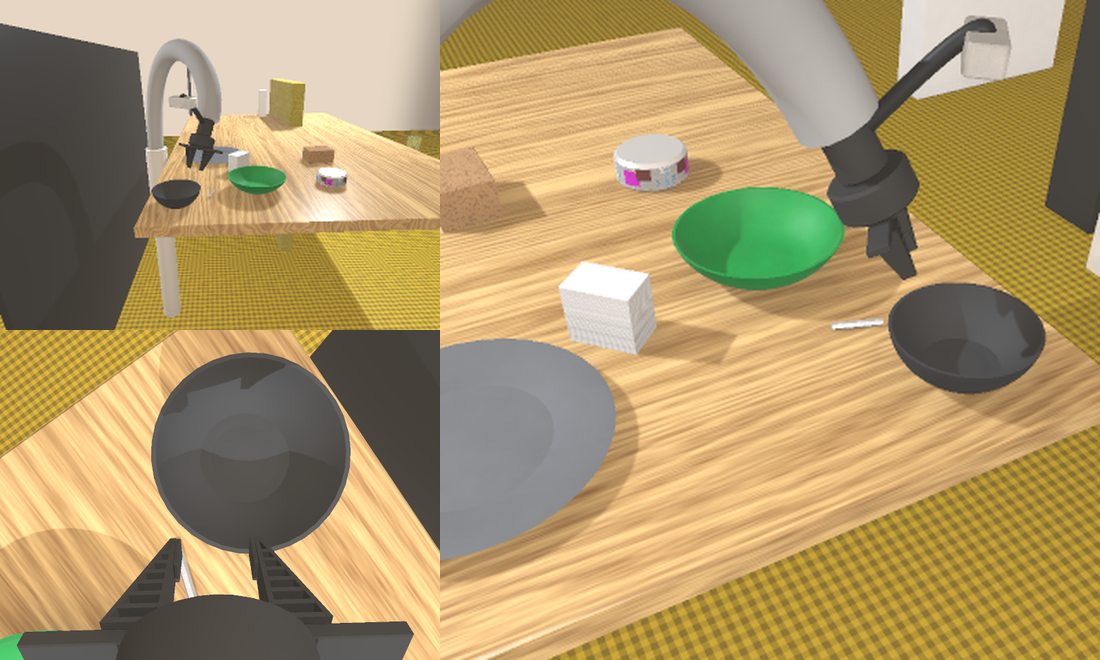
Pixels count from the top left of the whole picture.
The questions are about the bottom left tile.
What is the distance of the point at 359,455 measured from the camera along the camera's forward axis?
25.1cm

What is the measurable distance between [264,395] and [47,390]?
1.092 m

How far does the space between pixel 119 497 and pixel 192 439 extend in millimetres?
71

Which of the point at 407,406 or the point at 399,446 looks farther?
the point at 399,446

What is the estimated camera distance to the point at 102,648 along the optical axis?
0.355ft

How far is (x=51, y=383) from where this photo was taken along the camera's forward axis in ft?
3.578

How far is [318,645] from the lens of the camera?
0.110 m

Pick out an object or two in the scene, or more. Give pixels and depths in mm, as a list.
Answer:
- bowl (250, 452): 244 mm

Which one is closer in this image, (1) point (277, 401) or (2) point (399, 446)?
(1) point (277, 401)

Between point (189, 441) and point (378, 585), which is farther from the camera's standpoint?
point (378, 585)

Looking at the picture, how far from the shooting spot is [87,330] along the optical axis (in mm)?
1085

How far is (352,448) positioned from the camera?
0.250 m

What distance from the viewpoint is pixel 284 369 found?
0.680ft

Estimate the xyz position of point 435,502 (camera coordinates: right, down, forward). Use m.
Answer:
(0.575, 0.021, 0.866)

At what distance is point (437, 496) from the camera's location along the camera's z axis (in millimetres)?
838

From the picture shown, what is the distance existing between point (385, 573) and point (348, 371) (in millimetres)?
723

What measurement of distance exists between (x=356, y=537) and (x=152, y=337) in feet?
3.494

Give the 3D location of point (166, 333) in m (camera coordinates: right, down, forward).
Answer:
(-0.179, -0.545, 1.095)
